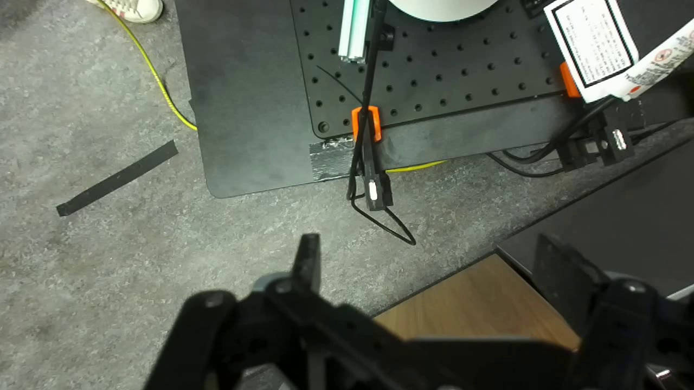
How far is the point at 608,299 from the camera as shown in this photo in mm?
103

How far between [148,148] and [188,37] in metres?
1.077

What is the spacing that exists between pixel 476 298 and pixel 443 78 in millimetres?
565

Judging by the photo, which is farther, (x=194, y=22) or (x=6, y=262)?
(x=6, y=262)

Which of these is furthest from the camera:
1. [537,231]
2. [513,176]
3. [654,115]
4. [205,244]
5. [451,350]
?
[205,244]

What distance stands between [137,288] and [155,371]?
61.99 inches

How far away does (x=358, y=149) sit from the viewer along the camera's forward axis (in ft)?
1.383

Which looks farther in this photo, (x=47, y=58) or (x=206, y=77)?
(x=47, y=58)

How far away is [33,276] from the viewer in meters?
1.538

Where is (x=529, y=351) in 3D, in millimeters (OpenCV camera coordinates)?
(42, 36, 92)

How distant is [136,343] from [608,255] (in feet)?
4.968

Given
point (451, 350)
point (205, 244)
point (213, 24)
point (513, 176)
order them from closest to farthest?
point (451, 350) → point (213, 24) → point (513, 176) → point (205, 244)

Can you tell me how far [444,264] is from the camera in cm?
122.6

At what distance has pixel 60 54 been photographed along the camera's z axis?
58.33 inches

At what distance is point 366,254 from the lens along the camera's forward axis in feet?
4.166

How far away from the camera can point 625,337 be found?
87 mm

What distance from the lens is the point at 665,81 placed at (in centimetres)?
37.7

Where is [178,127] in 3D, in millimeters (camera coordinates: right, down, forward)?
(-594, -238, 1392)

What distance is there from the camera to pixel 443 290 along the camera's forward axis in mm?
1022

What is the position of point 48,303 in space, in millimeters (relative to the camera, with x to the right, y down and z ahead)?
(-1153, 417, 1529)

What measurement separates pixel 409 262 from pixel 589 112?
36.63 inches

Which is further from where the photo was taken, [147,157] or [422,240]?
[147,157]

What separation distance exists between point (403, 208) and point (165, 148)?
2.827 feet
